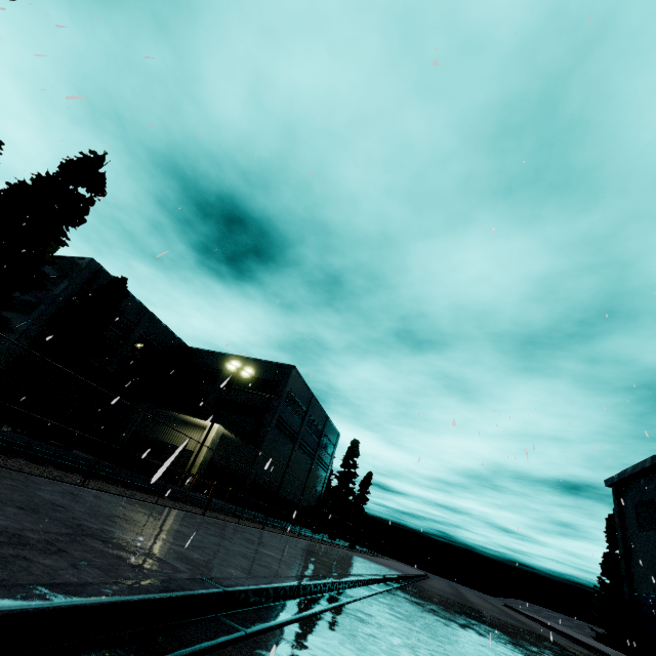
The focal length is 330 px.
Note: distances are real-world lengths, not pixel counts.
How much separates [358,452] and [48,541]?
7548cm

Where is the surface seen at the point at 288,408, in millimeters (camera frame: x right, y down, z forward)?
(-4609, 9399, 38312)

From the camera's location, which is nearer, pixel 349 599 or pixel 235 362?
pixel 349 599

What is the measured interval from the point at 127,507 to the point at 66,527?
3.55 metres

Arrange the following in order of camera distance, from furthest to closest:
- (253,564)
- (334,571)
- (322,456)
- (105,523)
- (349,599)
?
(322,456), (334,571), (349,599), (253,564), (105,523)

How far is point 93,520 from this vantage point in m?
4.61

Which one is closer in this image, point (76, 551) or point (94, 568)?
point (94, 568)

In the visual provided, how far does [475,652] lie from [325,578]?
11.5ft

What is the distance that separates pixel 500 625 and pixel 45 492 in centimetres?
1947

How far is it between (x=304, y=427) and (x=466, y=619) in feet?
105

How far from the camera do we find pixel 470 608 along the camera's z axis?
19.1 metres

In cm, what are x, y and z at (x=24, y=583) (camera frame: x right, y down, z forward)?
(-192, 162, 208)

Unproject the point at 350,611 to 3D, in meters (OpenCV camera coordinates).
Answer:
(0.43, 5.52, 6.39)

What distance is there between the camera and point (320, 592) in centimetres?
648

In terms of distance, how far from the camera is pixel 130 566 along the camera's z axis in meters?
3.25

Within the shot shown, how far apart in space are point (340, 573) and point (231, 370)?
33.1 metres

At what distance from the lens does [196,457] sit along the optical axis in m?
24.0

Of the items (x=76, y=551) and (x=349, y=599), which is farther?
(x=349, y=599)

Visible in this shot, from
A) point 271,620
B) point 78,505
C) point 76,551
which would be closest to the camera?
point 76,551

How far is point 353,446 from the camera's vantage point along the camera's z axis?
240 feet

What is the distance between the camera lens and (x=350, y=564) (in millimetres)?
13945

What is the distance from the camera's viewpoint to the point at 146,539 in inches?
182

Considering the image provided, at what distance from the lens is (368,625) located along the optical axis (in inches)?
228
